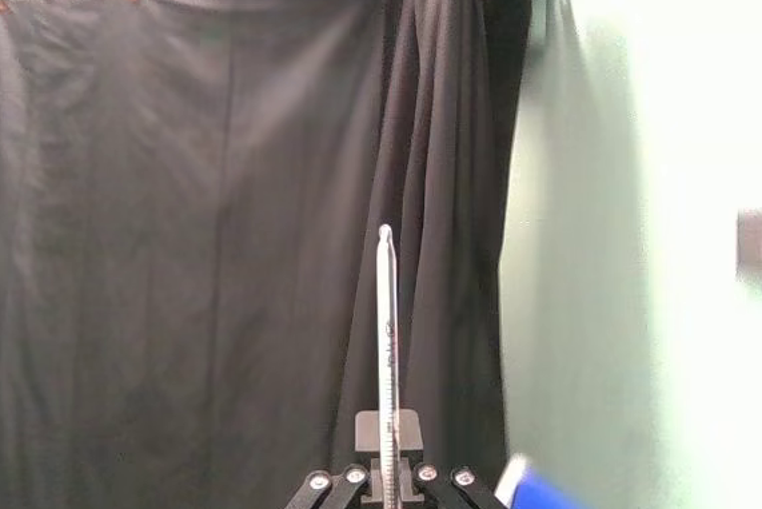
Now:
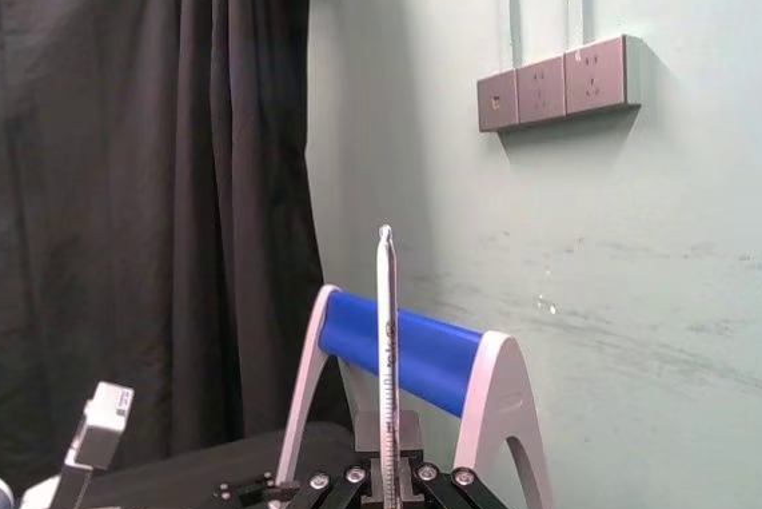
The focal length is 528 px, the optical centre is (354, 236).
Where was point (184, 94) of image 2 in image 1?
[378, 197]
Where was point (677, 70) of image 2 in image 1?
out of view
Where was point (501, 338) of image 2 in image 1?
out of view
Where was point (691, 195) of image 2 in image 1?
out of view
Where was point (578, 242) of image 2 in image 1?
out of view
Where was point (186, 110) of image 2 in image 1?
[377, 213]
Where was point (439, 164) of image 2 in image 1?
[668, 304]
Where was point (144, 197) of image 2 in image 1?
[326, 295]
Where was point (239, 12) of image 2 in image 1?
[442, 120]
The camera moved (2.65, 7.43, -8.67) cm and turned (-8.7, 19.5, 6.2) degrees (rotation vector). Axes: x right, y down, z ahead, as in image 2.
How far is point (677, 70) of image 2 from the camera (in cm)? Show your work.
Match in image 1: out of view, so can't triangulate
Estimated depth ≈ 62.5 cm
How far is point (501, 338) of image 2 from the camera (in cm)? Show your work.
Match in image 1: out of view, so can't triangulate
Estimated depth ≈ 40.0 cm
